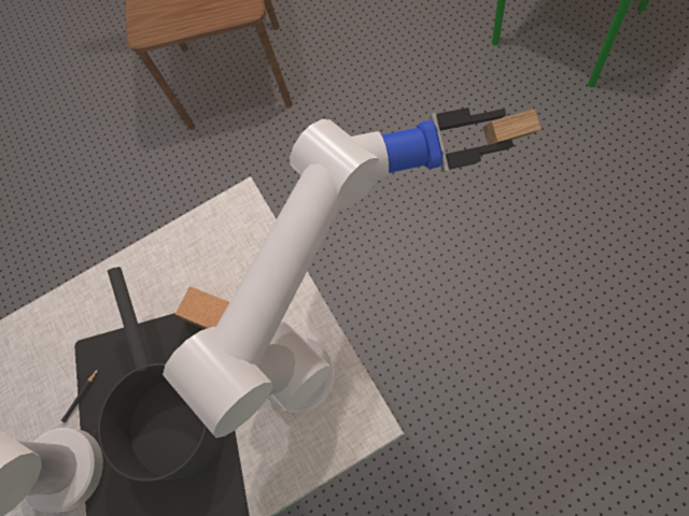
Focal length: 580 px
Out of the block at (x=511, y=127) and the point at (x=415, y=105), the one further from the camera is the point at (x=415, y=105).
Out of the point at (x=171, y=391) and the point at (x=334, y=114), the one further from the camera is the point at (x=334, y=114).
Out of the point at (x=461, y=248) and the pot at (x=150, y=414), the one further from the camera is the point at (x=461, y=248).
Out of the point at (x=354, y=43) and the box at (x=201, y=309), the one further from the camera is the point at (x=354, y=43).
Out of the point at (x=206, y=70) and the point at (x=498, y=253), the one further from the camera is the point at (x=206, y=70).
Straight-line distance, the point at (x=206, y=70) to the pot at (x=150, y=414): 5.5 feet.
